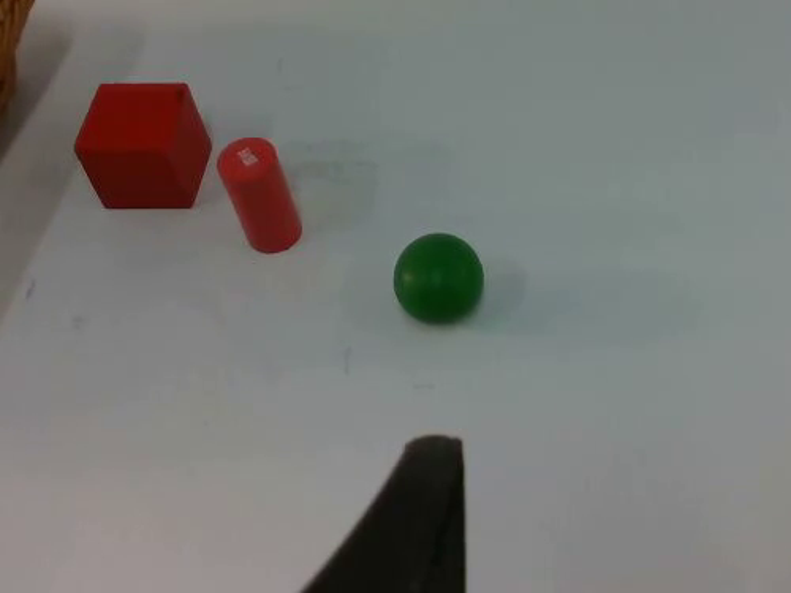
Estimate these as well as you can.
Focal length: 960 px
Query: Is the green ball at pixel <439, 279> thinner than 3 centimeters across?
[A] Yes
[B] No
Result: [B]
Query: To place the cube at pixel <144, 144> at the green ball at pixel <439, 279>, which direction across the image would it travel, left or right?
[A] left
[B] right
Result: [B]
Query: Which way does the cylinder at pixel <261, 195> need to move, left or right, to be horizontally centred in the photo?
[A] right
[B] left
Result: [A]
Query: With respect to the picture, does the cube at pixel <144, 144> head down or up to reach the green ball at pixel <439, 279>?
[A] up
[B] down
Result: [B]
